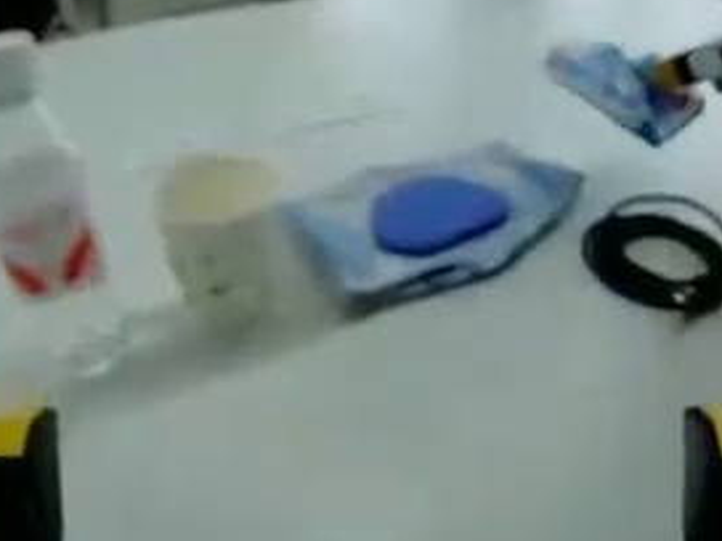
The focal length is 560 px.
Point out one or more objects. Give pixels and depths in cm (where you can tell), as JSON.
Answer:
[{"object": "coiled black cable", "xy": [662, 261]}, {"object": "flat glossy pouch", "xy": [433, 218], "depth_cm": 37.8}, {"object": "pale paper cup", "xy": [221, 237], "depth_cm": 26.5}, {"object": "clear bottle", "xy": [33, 192]}]

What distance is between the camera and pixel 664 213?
0.40 meters

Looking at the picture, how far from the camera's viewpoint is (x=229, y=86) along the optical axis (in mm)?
623

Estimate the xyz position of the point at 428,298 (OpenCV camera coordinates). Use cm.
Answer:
(4.0, 1.7, 33.2)

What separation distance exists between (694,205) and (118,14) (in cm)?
296.7

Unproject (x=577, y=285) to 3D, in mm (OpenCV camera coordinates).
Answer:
(136, 12, 339)

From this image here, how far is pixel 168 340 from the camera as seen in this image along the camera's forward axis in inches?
11.82

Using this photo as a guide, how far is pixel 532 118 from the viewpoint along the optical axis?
1.802 ft

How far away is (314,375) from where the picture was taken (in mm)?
285

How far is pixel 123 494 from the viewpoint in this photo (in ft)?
0.73

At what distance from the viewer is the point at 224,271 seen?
0.915ft

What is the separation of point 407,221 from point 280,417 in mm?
167

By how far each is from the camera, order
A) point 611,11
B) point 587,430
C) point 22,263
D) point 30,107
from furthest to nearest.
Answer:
1. point 611,11
2. point 587,430
3. point 22,263
4. point 30,107

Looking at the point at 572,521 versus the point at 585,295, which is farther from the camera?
the point at 585,295

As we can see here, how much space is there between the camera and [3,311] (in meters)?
0.31

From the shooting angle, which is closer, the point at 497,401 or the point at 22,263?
the point at 22,263

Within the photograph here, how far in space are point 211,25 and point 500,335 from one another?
794 mm

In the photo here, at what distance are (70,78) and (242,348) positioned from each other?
57.9 cm
